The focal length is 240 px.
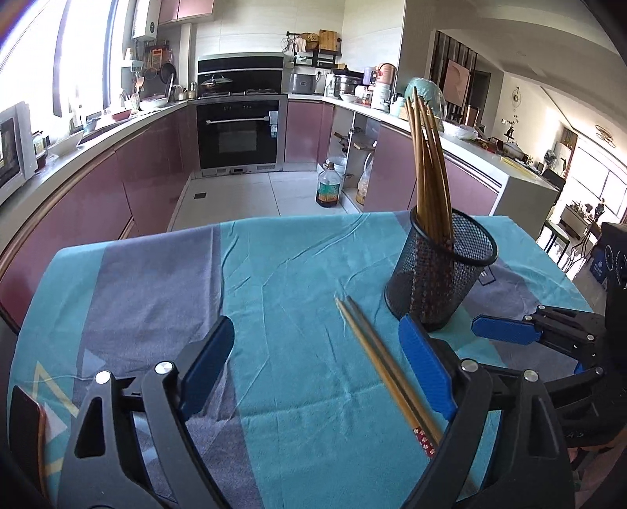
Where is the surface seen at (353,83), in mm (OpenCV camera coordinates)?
(315, -1387, 1616)

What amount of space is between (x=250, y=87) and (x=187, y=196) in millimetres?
1271

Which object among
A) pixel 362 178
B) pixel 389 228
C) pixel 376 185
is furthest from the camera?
pixel 362 178

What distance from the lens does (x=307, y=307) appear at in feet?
0.753

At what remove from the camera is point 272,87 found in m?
2.029

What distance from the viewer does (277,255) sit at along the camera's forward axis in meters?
0.277

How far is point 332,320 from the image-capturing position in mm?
221

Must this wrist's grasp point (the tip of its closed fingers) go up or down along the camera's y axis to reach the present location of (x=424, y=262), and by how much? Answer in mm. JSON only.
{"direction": "up", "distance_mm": 25}

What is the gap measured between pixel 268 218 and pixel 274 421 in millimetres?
247

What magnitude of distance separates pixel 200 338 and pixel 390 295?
0.192 m

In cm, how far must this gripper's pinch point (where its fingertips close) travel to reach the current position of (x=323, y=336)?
8.6

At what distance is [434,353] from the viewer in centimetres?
8.2

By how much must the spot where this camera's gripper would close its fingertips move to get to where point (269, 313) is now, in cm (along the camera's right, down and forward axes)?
(-4.3, 2.3, 8.7)

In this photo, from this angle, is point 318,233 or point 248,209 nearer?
point 318,233

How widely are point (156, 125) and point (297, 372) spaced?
4.863 feet

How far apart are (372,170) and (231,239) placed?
4.195 feet

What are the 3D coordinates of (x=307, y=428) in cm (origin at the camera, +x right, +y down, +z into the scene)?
(-0.6, 12.8, 14.1)

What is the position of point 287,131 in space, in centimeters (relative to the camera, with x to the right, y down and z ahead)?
(-26.9, -114.4, 206.9)

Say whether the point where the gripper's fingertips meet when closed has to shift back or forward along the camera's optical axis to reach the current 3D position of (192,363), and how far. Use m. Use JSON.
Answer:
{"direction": "back", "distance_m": 0.058}

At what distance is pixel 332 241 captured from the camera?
1.018 ft

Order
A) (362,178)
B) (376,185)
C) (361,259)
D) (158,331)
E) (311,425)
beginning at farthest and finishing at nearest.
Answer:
1. (362,178)
2. (376,185)
3. (361,259)
4. (158,331)
5. (311,425)

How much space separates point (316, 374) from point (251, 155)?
2.298 meters

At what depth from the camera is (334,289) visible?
0.825ft

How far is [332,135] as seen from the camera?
1931 millimetres

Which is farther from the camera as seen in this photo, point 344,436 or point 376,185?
point 376,185

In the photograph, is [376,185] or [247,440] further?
[376,185]

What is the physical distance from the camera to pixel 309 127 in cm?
209.0
